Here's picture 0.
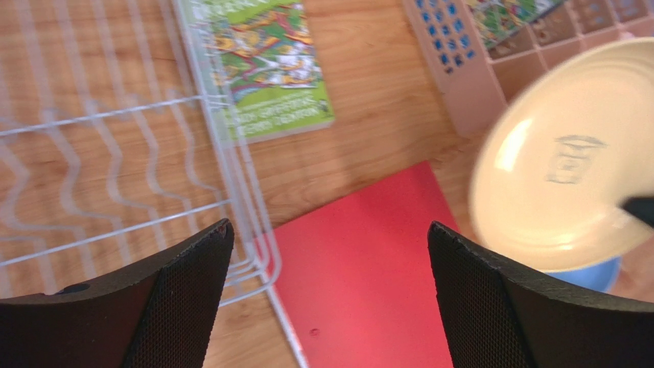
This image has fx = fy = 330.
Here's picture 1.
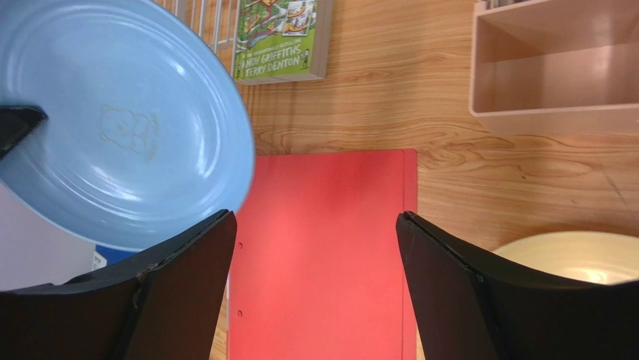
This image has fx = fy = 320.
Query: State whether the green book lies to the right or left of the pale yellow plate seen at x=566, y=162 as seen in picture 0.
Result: left
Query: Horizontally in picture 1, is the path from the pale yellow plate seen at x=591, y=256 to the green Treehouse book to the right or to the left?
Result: left
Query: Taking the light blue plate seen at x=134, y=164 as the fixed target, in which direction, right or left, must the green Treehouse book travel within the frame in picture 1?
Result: left
